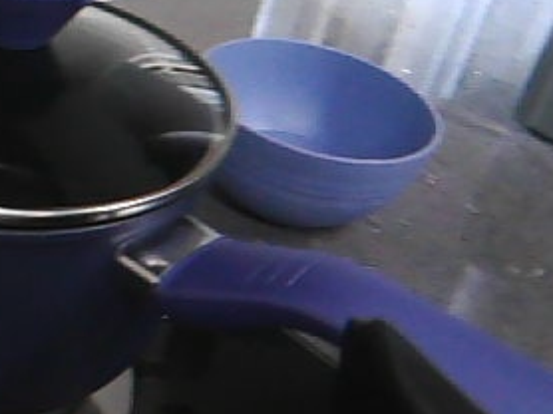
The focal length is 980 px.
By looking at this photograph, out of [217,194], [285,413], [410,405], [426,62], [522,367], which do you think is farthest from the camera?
[426,62]

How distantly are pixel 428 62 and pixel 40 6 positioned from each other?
578mm

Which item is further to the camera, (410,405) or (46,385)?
(46,385)

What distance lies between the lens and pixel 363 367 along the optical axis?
0.362 ft

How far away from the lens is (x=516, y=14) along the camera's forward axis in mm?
988

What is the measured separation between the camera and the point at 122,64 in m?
0.342

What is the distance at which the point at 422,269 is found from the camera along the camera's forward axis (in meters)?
0.581

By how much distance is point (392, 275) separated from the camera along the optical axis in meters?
0.567

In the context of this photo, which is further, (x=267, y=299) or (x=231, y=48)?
(x=231, y=48)

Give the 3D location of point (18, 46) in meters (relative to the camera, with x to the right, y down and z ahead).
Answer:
(-0.084, -0.052, 0.312)

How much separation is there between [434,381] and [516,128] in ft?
2.258

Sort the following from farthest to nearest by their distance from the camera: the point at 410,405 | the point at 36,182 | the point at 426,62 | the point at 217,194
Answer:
the point at 426,62 > the point at 217,194 > the point at 36,182 > the point at 410,405

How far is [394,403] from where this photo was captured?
0.328 ft

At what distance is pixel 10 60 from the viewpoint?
0.320m

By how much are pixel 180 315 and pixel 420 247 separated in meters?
0.328

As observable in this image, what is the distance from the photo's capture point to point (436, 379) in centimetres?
10.2

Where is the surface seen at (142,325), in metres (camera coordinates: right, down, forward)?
(-0.045, 0.039, 0.329)

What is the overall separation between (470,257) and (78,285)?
0.355 metres

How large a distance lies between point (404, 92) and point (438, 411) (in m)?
0.545

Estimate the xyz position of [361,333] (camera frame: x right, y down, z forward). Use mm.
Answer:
(9, 14, 112)

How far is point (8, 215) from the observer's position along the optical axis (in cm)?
26.8

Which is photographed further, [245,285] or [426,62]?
[426,62]

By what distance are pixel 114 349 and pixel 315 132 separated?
1.135 feet
